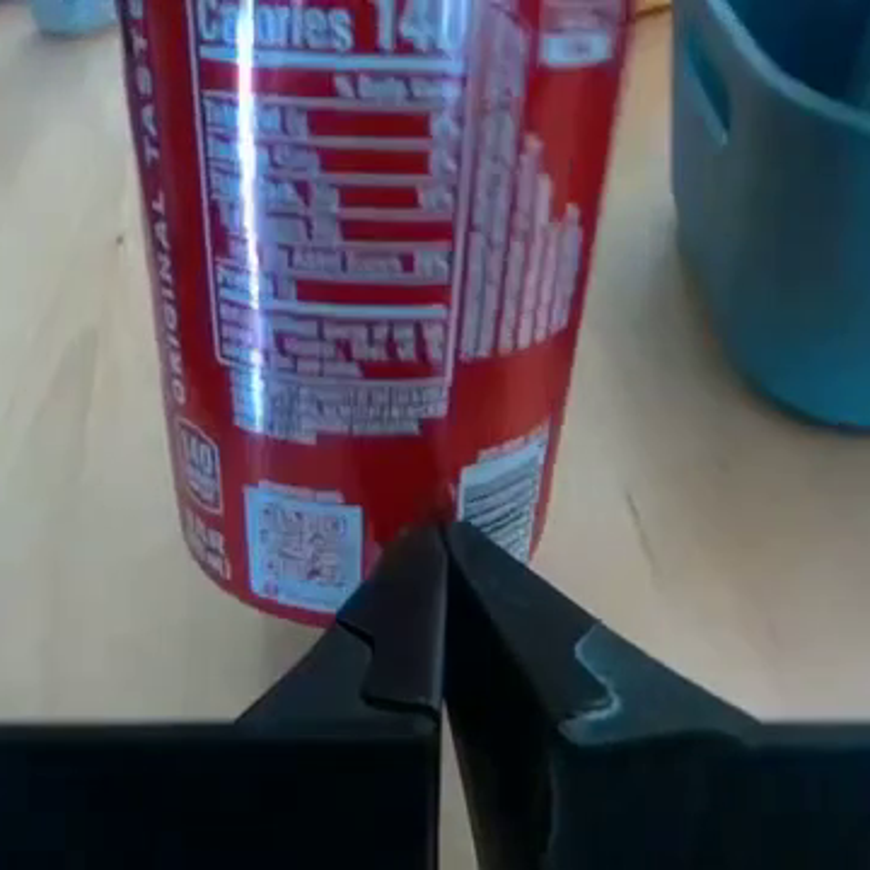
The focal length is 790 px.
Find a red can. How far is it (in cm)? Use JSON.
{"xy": [370, 134], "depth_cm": 8.1}
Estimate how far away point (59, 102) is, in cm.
38.9
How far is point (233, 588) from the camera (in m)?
0.109
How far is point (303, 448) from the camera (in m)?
0.097
